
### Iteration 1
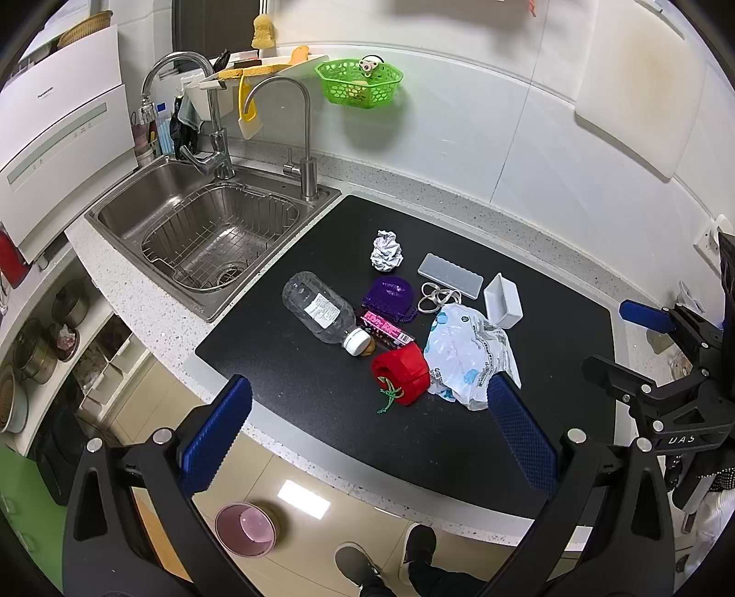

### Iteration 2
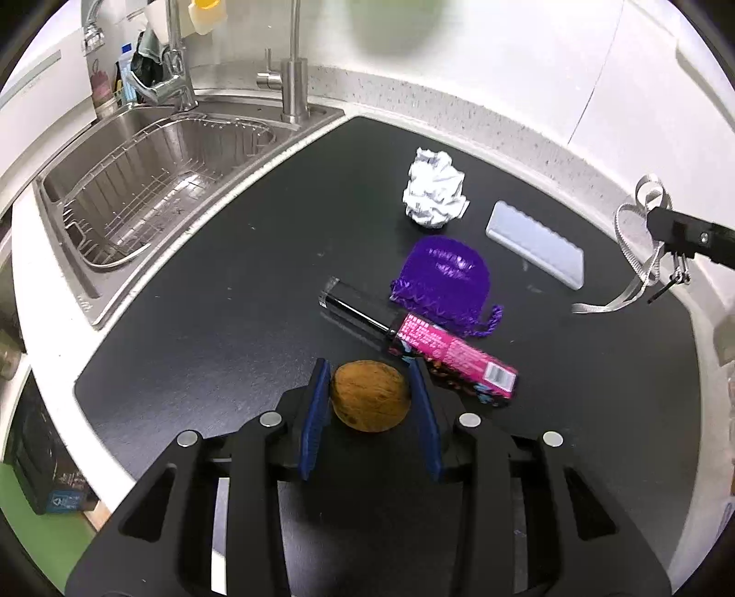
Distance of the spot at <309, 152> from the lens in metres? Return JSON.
{"answer_m": 0.275}
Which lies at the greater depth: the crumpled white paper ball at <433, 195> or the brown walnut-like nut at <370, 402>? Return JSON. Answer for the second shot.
{"answer": "crumpled white paper ball"}
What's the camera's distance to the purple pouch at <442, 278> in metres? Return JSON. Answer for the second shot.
{"answer_m": 0.192}
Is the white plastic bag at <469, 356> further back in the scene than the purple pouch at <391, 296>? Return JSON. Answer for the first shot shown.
{"answer": false}
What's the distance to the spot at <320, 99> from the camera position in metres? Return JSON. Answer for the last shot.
{"answer_m": 0.377}
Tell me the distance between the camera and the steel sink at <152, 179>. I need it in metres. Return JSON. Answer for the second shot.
{"answer_m": 0.385}
